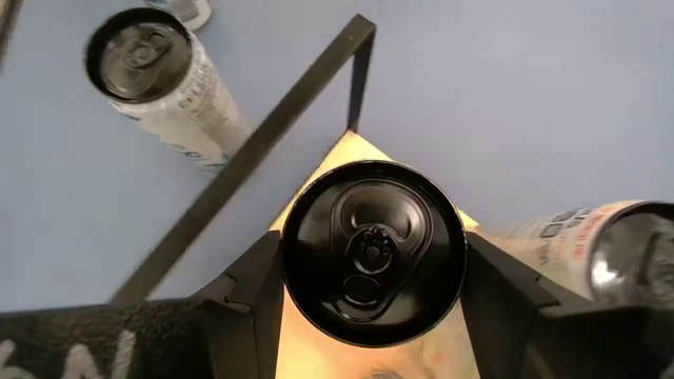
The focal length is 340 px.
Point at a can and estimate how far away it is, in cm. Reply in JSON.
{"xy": [151, 70], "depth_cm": 17.2}
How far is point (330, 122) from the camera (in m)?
0.33
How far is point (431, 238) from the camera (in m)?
0.10
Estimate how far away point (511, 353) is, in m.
0.07
